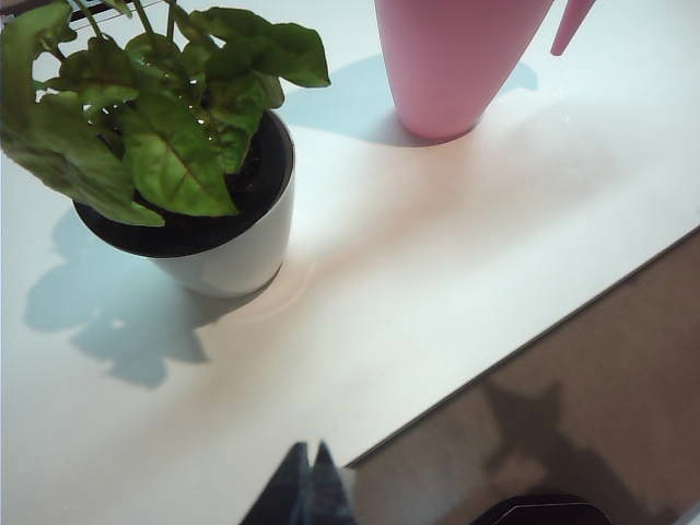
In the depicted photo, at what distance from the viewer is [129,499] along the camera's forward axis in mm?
347

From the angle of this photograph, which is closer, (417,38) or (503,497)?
(417,38)

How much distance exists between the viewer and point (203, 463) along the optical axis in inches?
14.13

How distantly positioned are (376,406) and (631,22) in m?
0.565

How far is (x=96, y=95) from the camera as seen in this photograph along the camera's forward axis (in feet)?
0.753

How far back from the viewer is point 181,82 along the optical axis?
26.1cm

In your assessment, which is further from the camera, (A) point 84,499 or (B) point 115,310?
(B) point 115,310

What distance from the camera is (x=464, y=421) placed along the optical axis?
1.048 metres

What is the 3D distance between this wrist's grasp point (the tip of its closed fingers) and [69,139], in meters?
0.182

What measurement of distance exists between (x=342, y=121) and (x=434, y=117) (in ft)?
0.332

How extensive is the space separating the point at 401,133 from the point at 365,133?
0.037m

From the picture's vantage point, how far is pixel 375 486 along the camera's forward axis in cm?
98.5

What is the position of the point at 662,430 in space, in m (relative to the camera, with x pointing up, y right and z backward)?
(-0.346, 0.628, -1.034)

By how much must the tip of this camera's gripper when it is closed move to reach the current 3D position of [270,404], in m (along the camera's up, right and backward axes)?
(-0.069, -0.059, -0.285)

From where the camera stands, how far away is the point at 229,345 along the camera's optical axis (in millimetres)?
401

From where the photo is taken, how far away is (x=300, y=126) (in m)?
0.514

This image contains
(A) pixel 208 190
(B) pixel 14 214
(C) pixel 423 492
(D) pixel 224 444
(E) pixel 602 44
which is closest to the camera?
(A) pixel 208 190

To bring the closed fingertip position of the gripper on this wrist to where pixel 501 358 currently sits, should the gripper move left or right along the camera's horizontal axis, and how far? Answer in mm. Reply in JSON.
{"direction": "right", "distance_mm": 124}

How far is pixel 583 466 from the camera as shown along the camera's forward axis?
1.010m

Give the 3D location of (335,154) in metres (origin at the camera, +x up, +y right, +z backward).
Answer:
(0.110, -0.024, -0.498)

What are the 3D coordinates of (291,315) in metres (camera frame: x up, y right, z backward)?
(-0.043, -0.057, -0.415)

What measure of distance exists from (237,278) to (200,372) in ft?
0.281

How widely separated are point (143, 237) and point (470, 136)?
0.347m

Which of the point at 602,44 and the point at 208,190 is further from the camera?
the point at 602,44

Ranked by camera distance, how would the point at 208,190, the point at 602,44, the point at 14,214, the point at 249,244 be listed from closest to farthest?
1. the point at 208,190
2. the point at 249,244
3. the point at 14,214
4. the point at 602,44

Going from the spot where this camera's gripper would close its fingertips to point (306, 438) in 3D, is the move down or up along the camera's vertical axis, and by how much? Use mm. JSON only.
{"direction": "down", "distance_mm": 91}

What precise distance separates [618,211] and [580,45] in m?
0.236
